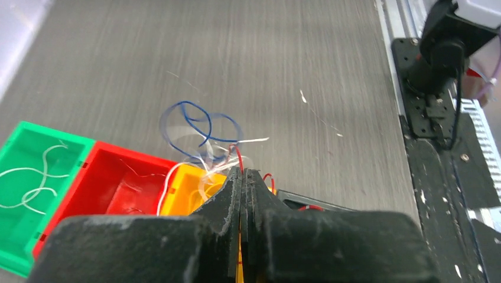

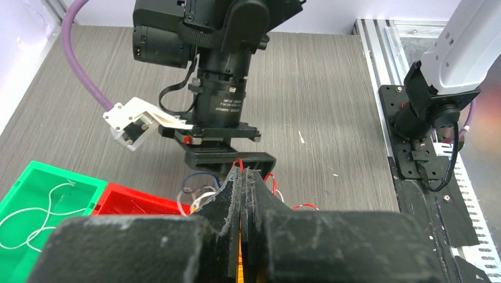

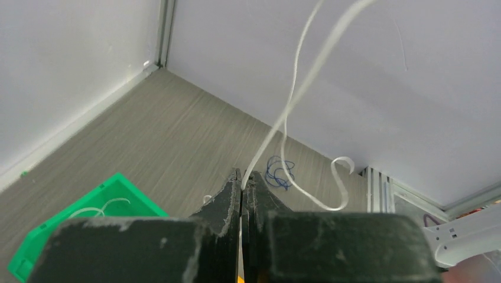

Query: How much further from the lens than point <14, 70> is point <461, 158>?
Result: Approx. 12.0 inches.
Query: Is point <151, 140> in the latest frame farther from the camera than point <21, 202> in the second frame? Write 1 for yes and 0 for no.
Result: 1
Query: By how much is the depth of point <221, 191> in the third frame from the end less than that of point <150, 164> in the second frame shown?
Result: 13.3 inches.
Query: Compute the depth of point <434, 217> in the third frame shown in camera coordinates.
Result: Approx. 30.5 inches.
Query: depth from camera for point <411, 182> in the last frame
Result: Approx. 31.4 inches.
